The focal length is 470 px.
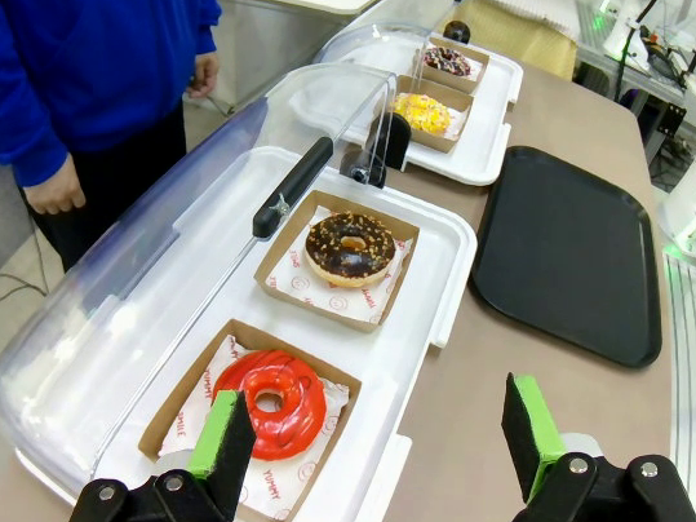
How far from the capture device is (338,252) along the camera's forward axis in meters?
0.476

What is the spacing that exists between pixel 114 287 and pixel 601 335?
0.531 metres

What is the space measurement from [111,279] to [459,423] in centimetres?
35.4

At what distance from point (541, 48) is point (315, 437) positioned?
170.2cm

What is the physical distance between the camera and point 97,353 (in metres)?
0.386

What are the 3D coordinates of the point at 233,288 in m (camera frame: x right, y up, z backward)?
(-0.116, -0.028, -0.461)

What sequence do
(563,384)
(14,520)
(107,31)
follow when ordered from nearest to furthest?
(14,520), (563,384), (107,31)

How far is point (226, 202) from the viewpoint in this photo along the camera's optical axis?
53.2cm

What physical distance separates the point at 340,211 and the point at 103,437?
1.118 feet

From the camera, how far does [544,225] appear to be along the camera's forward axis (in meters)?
0.598

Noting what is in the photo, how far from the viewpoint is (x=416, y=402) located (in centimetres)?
41.4

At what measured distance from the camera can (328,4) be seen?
39.96 inches

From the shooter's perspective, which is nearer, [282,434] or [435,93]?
[282,434]

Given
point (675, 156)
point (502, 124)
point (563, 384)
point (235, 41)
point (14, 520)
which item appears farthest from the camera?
point (675, 156)

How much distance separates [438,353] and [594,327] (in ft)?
0.682

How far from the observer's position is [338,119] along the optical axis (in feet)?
1.145

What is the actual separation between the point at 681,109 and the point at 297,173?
2024 millimetres

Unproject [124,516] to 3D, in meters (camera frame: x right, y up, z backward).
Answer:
(-0.049, -0.056, -0.084)

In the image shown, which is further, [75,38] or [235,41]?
[235,41]

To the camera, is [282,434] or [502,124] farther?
[502,124]

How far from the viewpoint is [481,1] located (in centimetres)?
155.3

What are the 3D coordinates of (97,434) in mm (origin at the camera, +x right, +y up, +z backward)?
(-214, -150, -343)

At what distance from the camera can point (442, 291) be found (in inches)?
19.18
